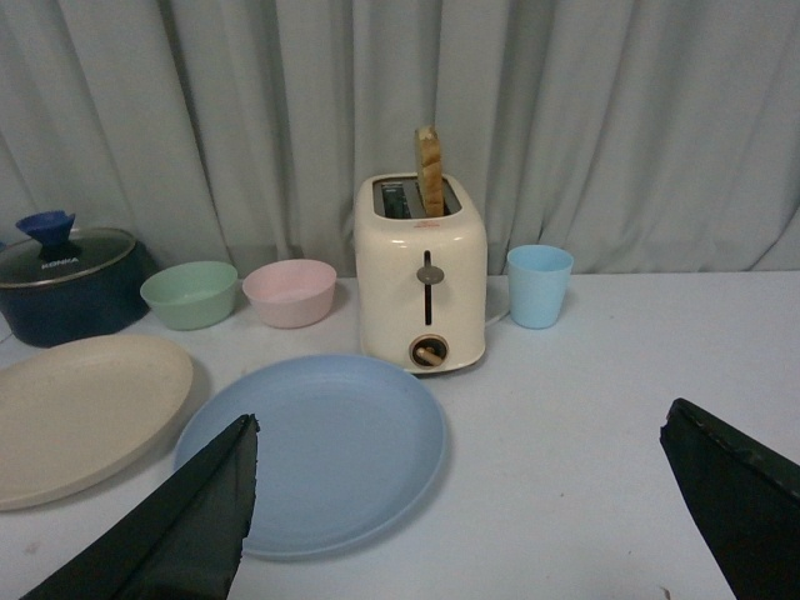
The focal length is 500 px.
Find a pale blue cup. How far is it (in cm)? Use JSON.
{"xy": [551, 271], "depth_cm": 55.0}
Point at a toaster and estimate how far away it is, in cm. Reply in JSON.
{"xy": [420, 263], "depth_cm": 45.3}
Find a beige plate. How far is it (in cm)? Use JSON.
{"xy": [90, 403], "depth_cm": 49.6}
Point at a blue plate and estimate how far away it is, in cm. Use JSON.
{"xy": [354, 431], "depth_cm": 45.5}
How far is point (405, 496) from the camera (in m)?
0.38
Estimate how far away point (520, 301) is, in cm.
58.8
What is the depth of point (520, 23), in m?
0.55
